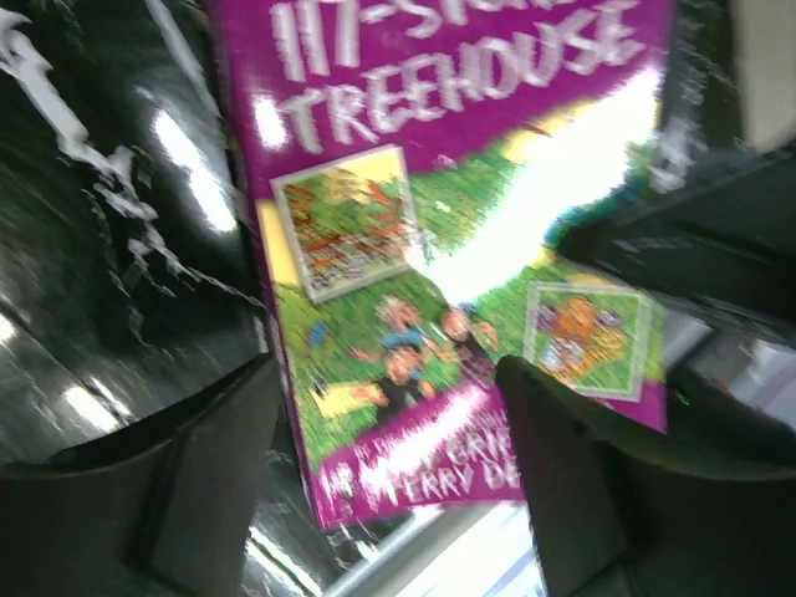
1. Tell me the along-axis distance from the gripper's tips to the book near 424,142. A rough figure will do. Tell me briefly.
Close to 2 inches.
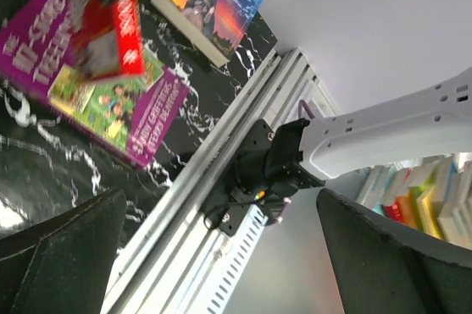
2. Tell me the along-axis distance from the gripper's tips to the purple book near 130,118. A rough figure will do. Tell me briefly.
Close to 8 inches.
